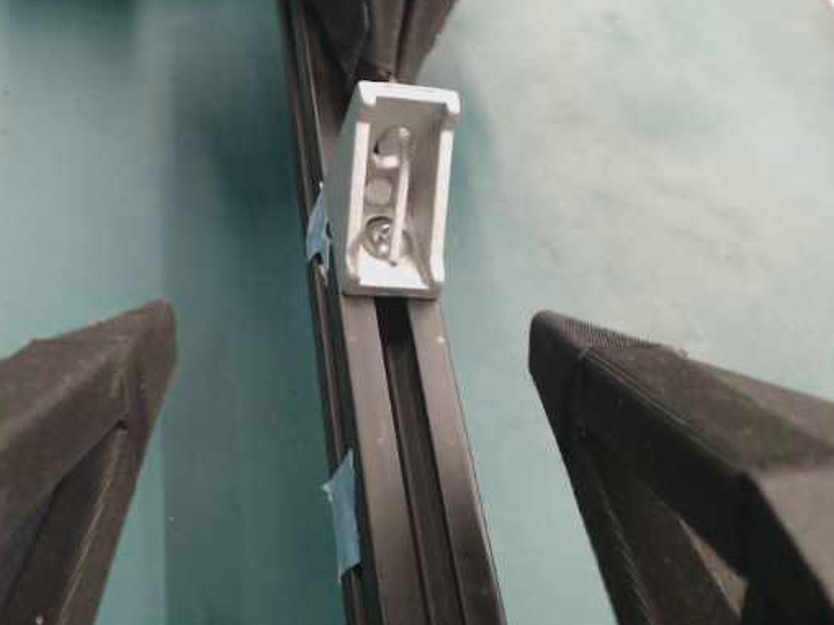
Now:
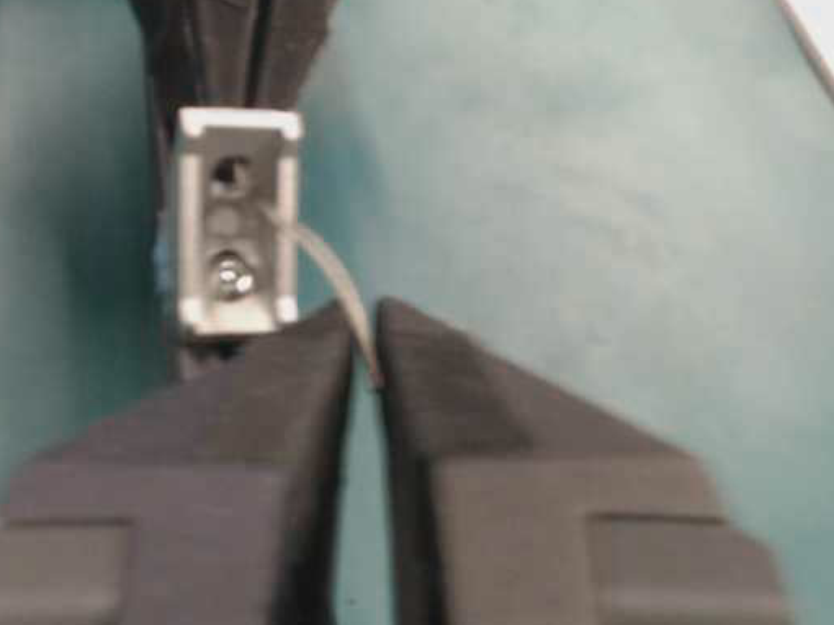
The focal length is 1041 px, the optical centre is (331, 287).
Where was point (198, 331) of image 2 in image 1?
[360, 282]
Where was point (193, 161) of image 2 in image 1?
[365, 128]
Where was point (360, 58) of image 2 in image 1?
[468, 75]
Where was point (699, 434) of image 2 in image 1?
hidden
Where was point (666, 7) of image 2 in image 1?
[748, 46]
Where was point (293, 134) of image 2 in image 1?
[454, 110]
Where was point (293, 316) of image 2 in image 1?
[443, 277]
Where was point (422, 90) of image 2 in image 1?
[526, 106]
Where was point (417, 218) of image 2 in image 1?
[526, 218]
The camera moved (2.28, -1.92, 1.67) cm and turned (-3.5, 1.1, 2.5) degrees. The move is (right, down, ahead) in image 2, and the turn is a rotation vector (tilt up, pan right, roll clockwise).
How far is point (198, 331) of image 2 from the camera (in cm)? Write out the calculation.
In image 1: (360, 282)
Lens distortion: small
With the camera's turn undone = (360, 282) rotated by (3.5, -1.1, -2.5) degrees = (338, 218)
Parallax in x = 338 − 198 = 140 px
Pixels from centre = 338 − 331 = 7 px
Depth = (focal length × move right − pixels from centre × move ahead) / parallax = (1041 × 2.28 − 7 × 1.67) / 140 = (2373.48 − 11.69) / 140 = 2361.79 / 140 = 16.9 cm
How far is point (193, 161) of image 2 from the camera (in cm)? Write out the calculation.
In image 1: (365, 128)
Lens distortion: small
With the camera's turn undone = (365, 128) rotated by (3.5, -1.1, -2.5) degrees = (337, 61)
Parallax in x = 337 − 193 = 144 px
Pixels from centre = 337 − 331 = 6 px
Depth = (focal length × move right − pixels from centre × move ahead) / parallax = (1041 × 2.28 − 6 × 1.67) / 144 = (2373.48 − 10.02) / 144 = 2363.46 / 144 = 16.4 cm
